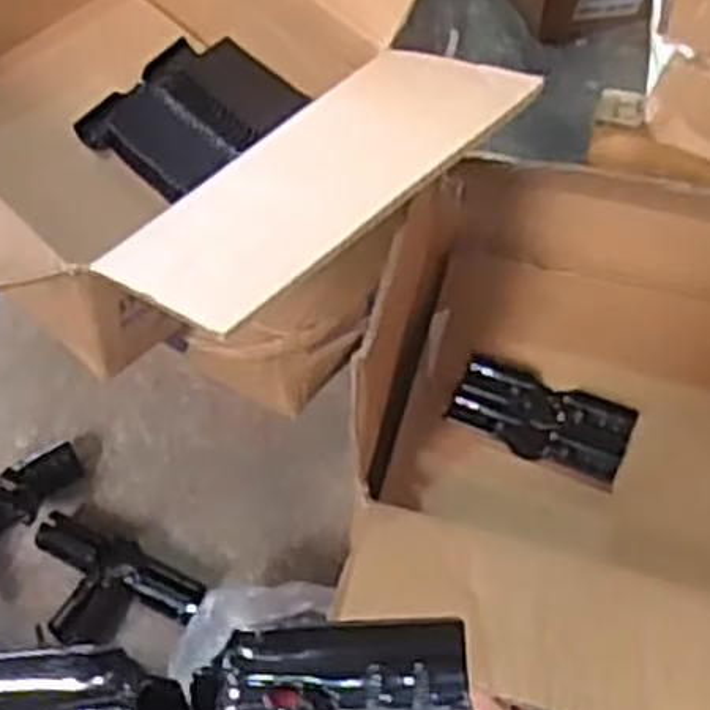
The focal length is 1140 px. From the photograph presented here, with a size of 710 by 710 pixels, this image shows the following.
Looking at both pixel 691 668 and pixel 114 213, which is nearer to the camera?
pixel 691 668

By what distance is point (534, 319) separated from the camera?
0.926 m

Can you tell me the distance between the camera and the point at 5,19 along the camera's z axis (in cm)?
93.2

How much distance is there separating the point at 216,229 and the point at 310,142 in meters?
0.096

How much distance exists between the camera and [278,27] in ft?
2.902

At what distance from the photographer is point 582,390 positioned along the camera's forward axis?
0.886 m

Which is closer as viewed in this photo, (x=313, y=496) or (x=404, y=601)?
(x=404, y=601)

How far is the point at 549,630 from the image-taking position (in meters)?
0.646

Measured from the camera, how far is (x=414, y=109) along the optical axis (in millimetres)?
705

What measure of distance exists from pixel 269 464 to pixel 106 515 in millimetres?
134

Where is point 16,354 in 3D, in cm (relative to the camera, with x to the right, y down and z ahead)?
(-29.0, -0.1, 95.2)

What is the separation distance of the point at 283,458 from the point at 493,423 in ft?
0.529

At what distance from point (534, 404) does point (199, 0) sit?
0.418 metres

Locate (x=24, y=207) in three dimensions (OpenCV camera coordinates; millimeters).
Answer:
(-257, -115, 870)

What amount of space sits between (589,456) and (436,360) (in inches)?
5.37

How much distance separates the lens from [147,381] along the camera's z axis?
0.937 m

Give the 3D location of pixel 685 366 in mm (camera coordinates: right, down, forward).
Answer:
(247, 10, 901)

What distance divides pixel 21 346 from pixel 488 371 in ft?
1.288

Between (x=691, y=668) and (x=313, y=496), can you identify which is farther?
(x=313, y=496)

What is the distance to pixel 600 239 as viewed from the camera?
95.6 centimetres

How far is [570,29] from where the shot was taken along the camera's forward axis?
1.150 m
